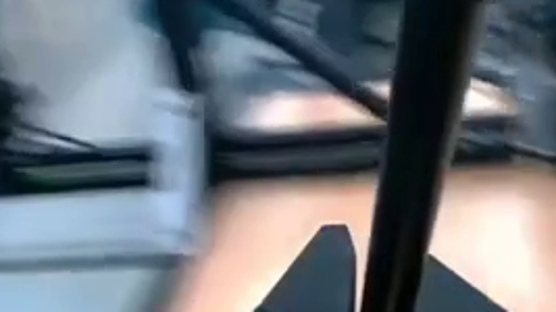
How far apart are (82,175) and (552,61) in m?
0.481

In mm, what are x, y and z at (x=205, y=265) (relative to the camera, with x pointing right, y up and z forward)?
(-61, -92, 579)

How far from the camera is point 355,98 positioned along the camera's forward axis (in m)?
0.618

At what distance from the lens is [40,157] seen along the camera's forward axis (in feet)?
2.472

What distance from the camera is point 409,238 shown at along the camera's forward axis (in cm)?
7.1

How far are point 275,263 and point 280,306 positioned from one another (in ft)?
1.613

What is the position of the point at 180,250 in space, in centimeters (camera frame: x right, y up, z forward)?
(-8.5, -8.3, 60.1)

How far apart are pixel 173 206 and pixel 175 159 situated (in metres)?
0.044

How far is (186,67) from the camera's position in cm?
62.4

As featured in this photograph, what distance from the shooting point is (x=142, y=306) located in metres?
0.552

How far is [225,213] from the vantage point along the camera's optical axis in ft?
2.107

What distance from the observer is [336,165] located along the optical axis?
2.148 feet

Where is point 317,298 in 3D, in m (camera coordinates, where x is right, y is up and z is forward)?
(0.005, -0.016, 0.078)

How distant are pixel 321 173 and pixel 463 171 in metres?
0.136

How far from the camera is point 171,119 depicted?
0.636 m

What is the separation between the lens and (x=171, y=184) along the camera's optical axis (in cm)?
62.3
